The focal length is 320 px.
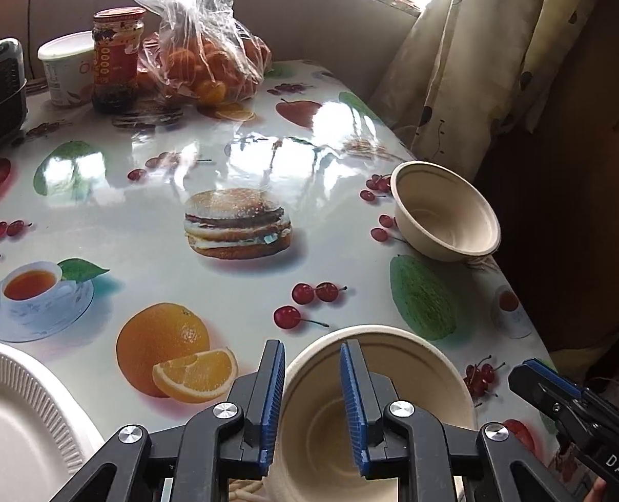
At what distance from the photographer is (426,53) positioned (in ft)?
1.916

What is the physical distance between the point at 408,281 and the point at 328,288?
8.5 centimetres

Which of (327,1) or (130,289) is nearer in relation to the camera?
(130,289)

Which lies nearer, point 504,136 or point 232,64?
point 232,64

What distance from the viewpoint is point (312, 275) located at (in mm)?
258

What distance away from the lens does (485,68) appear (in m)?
0.440

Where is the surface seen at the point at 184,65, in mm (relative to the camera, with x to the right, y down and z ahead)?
(-161, -243, 335)

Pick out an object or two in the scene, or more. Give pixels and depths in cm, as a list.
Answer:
- patterned curtain [475,54]: 43.2 cm
- bench [158,171]: 27.7 cm

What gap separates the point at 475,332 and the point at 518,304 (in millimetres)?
102

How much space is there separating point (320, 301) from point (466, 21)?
1.818 feet

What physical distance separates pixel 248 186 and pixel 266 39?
17.76 inches

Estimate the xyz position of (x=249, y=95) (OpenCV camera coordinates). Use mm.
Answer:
(-84, -222, 404)

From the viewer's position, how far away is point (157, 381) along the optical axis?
169 mm

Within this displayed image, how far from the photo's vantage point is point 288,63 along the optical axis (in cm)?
55.0

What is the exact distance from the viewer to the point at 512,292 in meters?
0.324

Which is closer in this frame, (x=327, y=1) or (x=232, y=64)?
(x=232, y=64)

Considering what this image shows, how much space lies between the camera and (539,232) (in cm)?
77.6

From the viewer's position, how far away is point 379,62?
675mm
